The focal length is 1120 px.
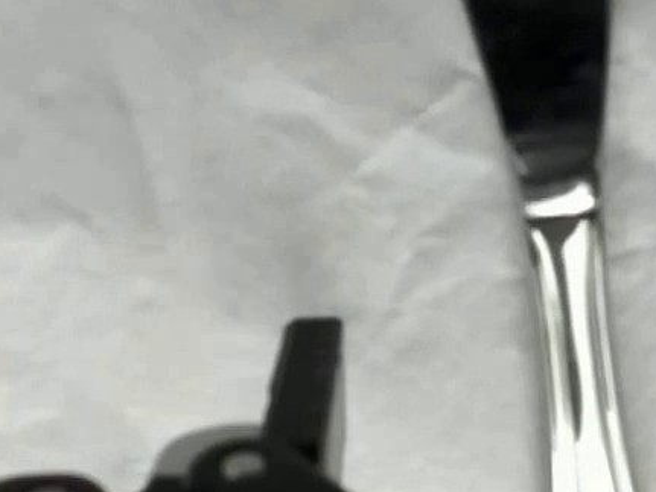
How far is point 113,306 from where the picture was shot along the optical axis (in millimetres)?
162

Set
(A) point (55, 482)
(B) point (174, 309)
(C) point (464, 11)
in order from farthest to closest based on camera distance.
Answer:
(B) point (174, 309)
(C) point (464, 11)
(A) point (55, 482)

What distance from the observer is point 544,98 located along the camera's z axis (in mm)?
144

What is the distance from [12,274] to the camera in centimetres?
16.2

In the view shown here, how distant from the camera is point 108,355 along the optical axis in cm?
16.7

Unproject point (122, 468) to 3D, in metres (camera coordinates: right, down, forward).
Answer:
(-0.032, 0.035, 0.180)

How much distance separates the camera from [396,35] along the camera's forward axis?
5.57 inches

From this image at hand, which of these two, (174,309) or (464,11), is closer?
(464,11)

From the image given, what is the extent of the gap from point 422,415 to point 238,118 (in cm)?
5.5

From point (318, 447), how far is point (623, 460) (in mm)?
69

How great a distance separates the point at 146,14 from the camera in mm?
142

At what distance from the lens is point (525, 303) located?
158 mm

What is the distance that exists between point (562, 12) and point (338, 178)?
36mm

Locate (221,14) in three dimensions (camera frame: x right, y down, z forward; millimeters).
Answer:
(-13, -29, 141)

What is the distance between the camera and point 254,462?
0.382 ft

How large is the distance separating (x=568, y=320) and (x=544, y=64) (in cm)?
3.9

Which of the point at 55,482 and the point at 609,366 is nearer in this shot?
the point at 55,482

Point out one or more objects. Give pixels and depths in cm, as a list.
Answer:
- knife [553, 105]: 14.4 cm
